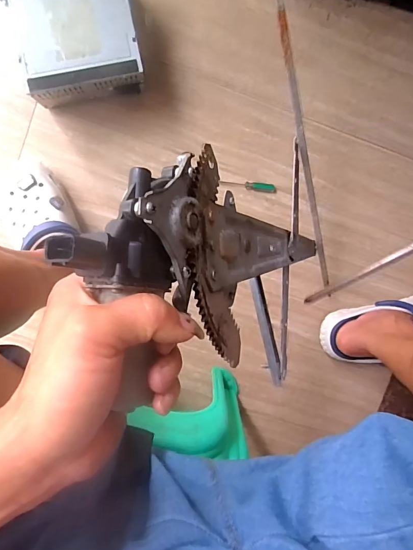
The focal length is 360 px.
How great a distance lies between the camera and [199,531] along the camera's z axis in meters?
0.340

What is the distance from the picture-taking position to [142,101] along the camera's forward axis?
24.45 inches

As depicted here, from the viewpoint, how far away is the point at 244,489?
39.7 centimetres

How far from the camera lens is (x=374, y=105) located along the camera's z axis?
0.657 meters

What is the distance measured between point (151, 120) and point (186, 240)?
0.479m

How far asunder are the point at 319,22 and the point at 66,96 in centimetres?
47.5

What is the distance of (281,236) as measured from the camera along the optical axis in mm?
444

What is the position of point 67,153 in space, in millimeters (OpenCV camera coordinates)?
(-253, -222, 634)

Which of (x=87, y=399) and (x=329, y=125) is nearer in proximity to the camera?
(x=87, y=399)

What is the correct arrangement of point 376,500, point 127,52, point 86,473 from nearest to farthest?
point 86,473 → point 376,500 → point 127,52

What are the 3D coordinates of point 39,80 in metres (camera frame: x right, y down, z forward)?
(-0.252, -0.294, 0.518)

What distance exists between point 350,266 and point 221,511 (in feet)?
1.610

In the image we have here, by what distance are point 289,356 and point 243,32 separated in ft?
2.026

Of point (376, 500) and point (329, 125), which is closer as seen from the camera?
point (376, 500)

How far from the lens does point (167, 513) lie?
35.0 cm

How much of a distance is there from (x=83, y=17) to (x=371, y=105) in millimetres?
509

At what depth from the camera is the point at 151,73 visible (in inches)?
24.18

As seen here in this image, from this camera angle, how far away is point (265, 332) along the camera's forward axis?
0.426 metres

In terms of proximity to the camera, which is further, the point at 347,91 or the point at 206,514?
the point at 347,91

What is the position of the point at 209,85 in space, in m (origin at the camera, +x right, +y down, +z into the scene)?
(0.005, -0.342, 0.632)

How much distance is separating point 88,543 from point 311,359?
54.1 cm

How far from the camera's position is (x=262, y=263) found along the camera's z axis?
1.223ft

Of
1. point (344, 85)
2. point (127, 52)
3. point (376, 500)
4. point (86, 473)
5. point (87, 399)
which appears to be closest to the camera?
point (87, 399)
